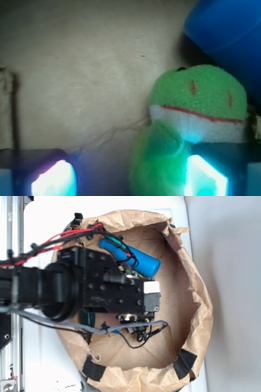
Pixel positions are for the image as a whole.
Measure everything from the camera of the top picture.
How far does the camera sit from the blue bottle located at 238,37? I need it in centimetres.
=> approx. 5.3 centimeters
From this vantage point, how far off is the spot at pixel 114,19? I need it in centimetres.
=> approx. 7.6 centimeters
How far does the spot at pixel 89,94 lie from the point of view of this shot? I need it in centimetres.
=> approx. 7.1 centimeters
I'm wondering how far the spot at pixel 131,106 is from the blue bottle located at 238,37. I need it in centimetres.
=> approx. 4.7 centimeters
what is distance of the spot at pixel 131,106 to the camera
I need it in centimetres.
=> approx. 7.2 centimeters
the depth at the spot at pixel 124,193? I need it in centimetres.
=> approx. 6.8 centimeters
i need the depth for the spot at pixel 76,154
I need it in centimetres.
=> approx. 6.7 centimeters
